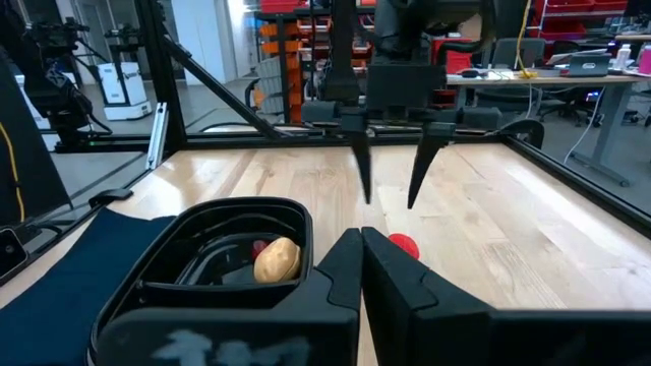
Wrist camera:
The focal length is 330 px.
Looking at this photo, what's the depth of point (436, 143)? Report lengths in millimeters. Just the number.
299
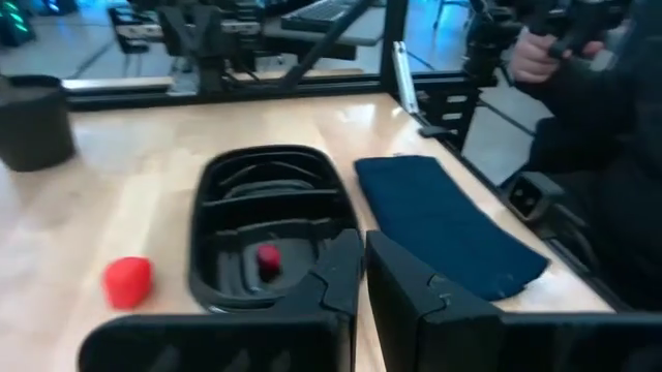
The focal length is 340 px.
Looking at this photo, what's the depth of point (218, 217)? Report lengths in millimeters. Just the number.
350
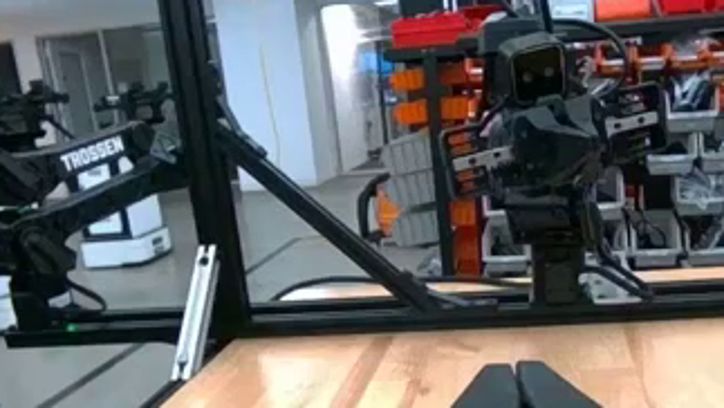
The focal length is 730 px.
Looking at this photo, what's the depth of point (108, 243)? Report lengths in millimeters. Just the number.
3965
